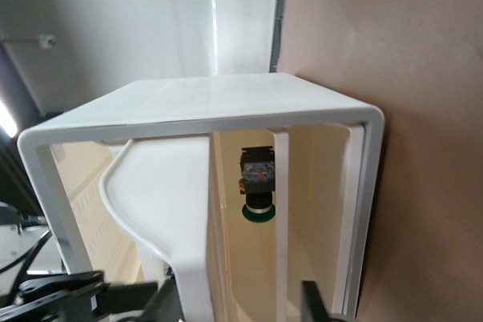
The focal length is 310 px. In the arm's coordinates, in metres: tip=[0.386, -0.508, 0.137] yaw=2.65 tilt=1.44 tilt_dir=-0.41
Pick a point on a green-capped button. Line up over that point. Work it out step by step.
Green-capped button: at (259, 189)
Going straight down, the gripper lands at: (478, 282)
Gap right in the picture ≈ -0.158 m
Gap up in the picture ≈ 0.033 m
Picture right, in the arm's axes = (cos(yaw), sin(yaw)) = (cos(2.65), sin(2.65)) = (-0.882, 0.472)
Picture up, in the arm's axes = (-sin(yaw), cos(yaw)) = (-0.472, -0.882)
Move = gap right * picture right + gap up * picture up = -0.158 * (-0.882, 0.472) + 0.033 * (-0.472, -0.882) = (0.124, -0.104) m
New position = tip + move = (0.386, -0.508) + (0.124, -0.104) = (0.510, -0.612) m
Distance to move = sqrt(0.124^2 + (-0.104)^2) = 0.162 m
Lined up before the move (within 0.02 m)? 0.162 >= 0.02, so no
